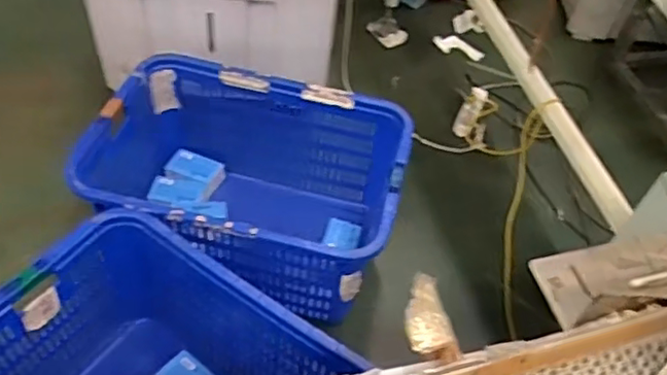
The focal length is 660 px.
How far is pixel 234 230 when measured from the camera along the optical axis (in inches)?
53.24

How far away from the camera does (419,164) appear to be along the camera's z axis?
203.8 centimetres

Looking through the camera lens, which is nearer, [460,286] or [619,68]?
[460,286]

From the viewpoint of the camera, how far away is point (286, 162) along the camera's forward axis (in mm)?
1815

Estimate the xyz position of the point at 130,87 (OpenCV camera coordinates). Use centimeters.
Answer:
(-49.7, -24.5, 160.9)

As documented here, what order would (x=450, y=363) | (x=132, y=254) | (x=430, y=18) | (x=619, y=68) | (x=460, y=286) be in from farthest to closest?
(x=430, y=18) > (x=619, y=68) > (x=460, y=286) > (x=132, y=254) > (x=450, y=363)

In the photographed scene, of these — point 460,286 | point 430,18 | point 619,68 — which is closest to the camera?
point 460,286

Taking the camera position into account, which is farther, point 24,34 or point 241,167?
point 24,34

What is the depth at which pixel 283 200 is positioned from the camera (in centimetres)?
181.6

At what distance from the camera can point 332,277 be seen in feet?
4.59

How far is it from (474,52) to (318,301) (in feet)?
4.16

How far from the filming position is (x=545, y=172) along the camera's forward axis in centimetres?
190.2

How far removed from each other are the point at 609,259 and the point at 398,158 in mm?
746

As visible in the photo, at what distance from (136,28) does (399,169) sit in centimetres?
79.7

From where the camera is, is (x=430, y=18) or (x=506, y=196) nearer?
(x=506, y=196)

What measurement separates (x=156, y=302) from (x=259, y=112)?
565mm

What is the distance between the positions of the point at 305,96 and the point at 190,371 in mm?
709

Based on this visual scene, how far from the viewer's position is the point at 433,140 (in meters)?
2.07

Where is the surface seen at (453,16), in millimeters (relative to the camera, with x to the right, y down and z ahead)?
(454, -646, 2494)

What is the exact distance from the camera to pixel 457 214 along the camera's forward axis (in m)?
1.89

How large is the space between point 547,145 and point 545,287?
3.926ft

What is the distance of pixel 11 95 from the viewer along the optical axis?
6.863 feet

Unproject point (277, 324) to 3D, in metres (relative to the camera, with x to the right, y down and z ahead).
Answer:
(-0.103, 0.250, 1.205)
